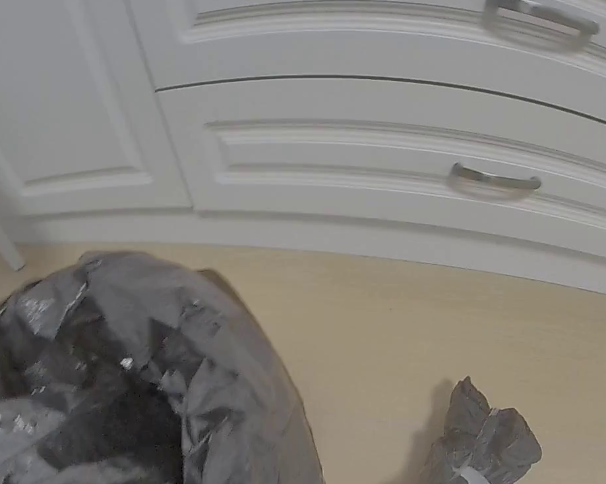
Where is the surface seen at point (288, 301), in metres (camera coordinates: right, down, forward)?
(-0.020, 0.081, 0.474)

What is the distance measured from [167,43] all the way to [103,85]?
107 mm

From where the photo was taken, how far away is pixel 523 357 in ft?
1.27

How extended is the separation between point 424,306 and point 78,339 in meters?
0.42

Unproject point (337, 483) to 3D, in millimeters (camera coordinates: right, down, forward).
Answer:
(39, 237, 284)

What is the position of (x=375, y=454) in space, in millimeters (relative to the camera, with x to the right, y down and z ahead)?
(80, 216, 306)

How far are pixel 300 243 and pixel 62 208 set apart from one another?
1.418 feet

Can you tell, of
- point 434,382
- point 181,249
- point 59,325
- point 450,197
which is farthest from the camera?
point 181,249

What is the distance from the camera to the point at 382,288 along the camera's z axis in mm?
484

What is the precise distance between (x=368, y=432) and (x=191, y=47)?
1.508ft

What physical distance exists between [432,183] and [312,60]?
0.20 meters

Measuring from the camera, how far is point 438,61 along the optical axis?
329 millimetres

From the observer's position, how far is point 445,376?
1.227 feet

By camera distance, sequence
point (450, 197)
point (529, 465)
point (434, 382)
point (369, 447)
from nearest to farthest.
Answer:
point (529, 465) → point (369, 447) → point (434, 382) → point (450, 197)

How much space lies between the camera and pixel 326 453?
1.015 ft

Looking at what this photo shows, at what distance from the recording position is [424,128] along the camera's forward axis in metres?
0.38

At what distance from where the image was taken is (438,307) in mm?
455

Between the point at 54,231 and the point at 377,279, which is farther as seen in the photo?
the point at 54,231

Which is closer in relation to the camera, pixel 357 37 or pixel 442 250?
pixel 357 37

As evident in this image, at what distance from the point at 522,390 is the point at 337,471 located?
0.827 ft

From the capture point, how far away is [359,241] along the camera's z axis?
1.688 ft

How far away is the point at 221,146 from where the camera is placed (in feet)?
1.44

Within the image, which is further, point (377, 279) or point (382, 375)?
point (377, 279)
